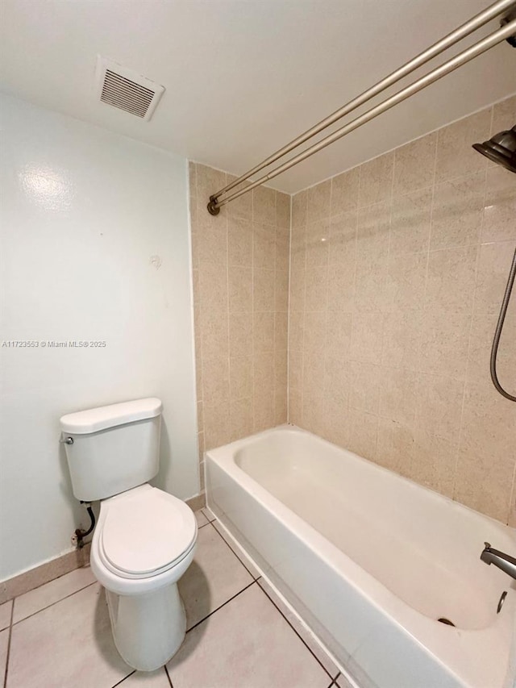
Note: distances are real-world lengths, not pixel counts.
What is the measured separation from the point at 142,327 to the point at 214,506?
1178mm

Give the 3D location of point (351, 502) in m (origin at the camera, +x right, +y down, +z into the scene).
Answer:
(0.56, 0.95, 1.69)

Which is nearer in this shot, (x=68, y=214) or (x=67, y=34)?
(x=67, y=34)

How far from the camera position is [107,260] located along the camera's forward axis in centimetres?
133

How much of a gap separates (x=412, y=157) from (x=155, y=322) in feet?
4.97

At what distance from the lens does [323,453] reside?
6.18 ft

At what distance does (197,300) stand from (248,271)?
41cm

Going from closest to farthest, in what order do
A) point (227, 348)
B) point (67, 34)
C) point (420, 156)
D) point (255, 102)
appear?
1. point (67, 34)
2. point (255, 102)
3. point (420, 156)
4. point (227, 348)

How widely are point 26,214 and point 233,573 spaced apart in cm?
184

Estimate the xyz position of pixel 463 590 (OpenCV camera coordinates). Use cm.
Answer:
(86, 103, 118)

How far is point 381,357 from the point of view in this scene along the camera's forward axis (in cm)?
155

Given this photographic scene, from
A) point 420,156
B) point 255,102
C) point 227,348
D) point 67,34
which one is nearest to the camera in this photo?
point 67,34

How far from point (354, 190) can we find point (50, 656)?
8.15 ft

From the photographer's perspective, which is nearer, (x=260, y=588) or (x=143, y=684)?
(x=143, y=684)

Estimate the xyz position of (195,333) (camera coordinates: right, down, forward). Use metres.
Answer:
(-0.37, -0.06, 1.65)

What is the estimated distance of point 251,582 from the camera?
133 cm

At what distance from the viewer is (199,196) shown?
1575mm

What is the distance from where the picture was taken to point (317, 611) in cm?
108

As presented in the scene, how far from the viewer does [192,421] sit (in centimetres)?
170

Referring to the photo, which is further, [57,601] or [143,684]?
[57,601]

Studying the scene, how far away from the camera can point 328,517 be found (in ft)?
5.33

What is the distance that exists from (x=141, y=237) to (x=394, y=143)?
133cm

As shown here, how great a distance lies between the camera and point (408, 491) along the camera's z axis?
1.44 m
